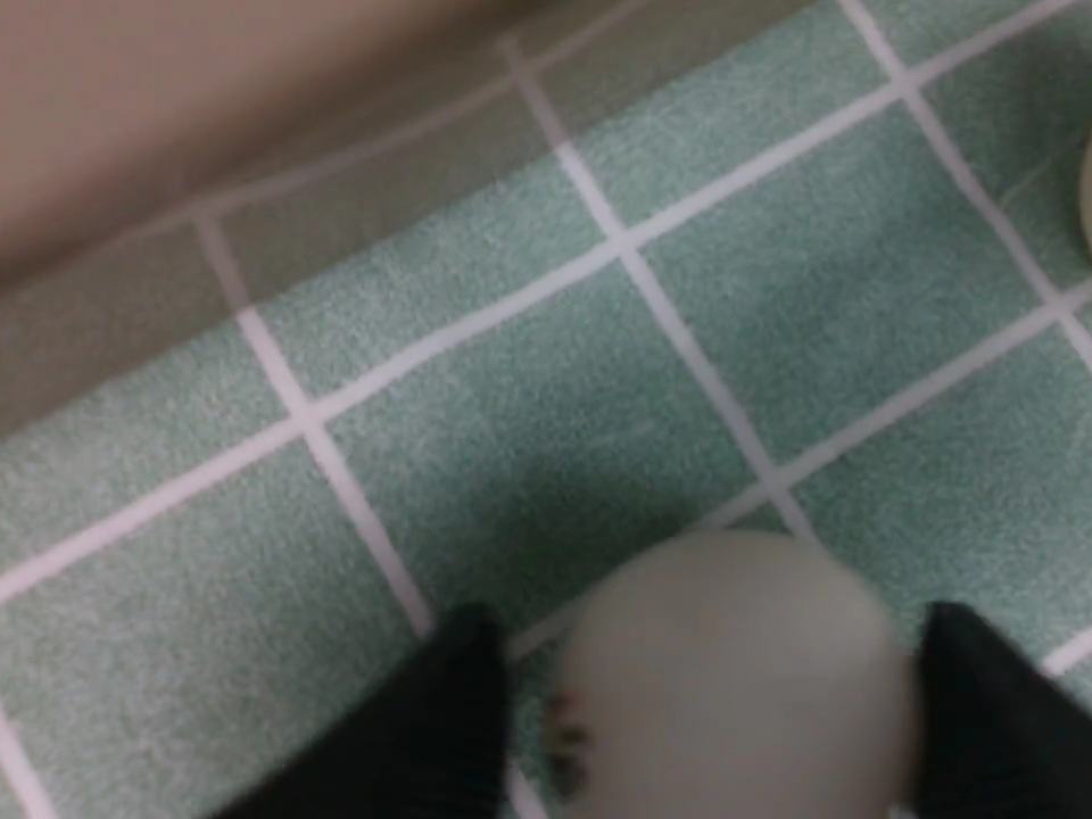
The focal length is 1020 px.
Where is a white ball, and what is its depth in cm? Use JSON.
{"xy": [735, 706], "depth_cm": 10.0}
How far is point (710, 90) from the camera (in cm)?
15.1
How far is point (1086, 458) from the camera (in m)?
0.144
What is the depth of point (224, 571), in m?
0.127
